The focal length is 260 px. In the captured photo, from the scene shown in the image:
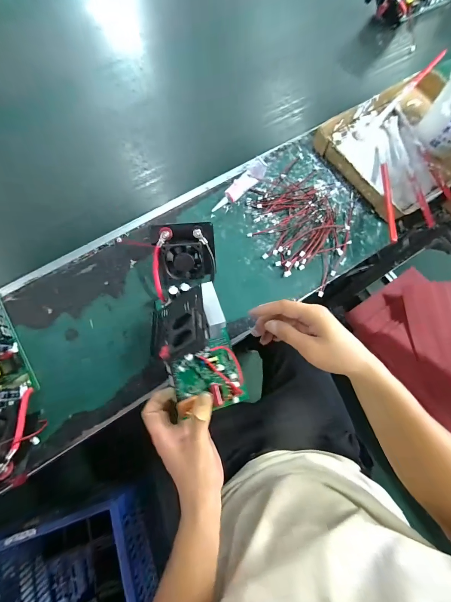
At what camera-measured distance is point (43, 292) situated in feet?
1.43

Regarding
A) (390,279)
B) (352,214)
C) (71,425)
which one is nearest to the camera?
(71,425)

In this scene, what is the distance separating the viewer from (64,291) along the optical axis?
43.9 cm

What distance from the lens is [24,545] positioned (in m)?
0.84

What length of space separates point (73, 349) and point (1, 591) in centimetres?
92.4

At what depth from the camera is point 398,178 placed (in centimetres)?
49.6

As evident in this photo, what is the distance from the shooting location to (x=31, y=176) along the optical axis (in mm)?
693

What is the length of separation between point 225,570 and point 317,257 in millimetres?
454

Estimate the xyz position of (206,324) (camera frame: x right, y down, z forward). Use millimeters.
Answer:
(-26, 32, 357)

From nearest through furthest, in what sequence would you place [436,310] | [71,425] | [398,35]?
[71,425], [398,35], [436,310]

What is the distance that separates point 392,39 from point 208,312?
90.3 cm

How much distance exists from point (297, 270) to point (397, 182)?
27.2 centimetres

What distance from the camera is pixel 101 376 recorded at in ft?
1.33

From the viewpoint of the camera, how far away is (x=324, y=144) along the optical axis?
504 mm

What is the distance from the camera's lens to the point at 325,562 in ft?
0.82

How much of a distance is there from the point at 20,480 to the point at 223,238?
44.8 centimetres

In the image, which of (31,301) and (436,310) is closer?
(31,301)

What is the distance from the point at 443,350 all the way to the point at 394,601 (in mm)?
867

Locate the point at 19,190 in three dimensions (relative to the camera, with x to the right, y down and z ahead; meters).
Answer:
(-0.519, -0.278, 0.659)

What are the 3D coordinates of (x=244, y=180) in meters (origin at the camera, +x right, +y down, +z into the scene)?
(0.036, -0.225, 0.488)

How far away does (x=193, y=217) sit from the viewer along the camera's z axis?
0.48m

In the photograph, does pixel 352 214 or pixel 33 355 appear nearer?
pixel 33 355
